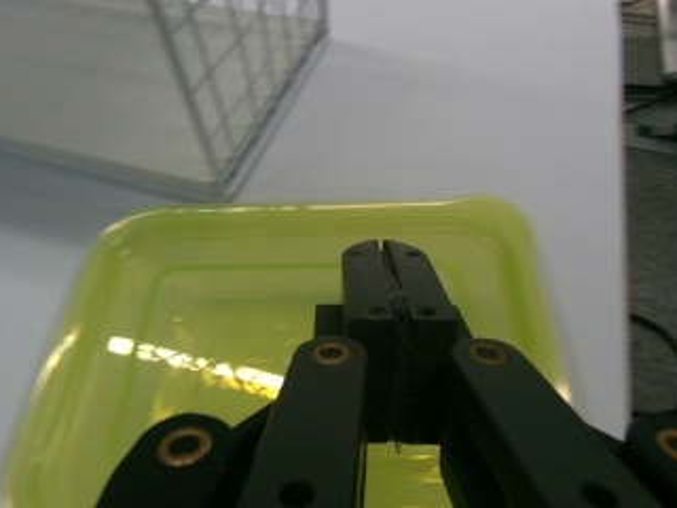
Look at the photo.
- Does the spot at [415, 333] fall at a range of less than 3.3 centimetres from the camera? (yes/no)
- no
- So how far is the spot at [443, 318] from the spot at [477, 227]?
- approximately 15.2 centimetres
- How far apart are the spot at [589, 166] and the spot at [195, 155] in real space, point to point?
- approximately 20.6 centimetres
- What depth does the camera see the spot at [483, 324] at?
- approximately 19.5 centimetres
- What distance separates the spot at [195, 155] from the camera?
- approximately 23.6 centimetres
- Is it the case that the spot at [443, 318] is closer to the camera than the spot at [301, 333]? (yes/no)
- yes
